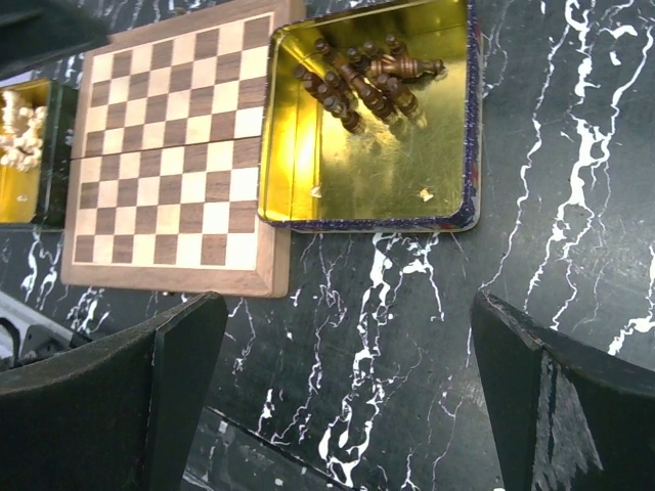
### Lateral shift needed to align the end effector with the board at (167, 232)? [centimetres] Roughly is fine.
19 centimeters to the left

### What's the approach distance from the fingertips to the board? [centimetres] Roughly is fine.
21 centimeters

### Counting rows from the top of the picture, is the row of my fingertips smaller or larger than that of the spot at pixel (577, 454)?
smaller

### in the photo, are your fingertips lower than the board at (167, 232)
yes

